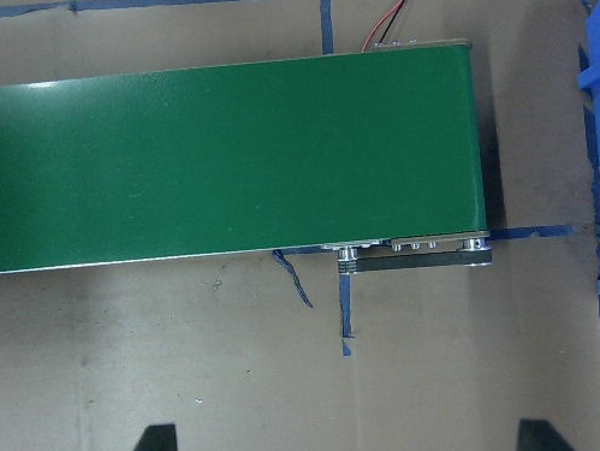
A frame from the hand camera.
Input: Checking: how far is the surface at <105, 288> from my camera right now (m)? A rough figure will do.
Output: 0.52
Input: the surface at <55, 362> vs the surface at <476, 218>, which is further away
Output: surface at <55, 362>
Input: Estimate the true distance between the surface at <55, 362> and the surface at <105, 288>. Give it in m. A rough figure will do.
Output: 0.08
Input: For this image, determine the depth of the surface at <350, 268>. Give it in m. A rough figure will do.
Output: 0.47
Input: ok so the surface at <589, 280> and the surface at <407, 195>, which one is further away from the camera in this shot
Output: surface at <589, 280>
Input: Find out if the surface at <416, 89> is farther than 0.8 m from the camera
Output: No
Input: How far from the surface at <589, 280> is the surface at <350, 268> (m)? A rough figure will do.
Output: 0.23
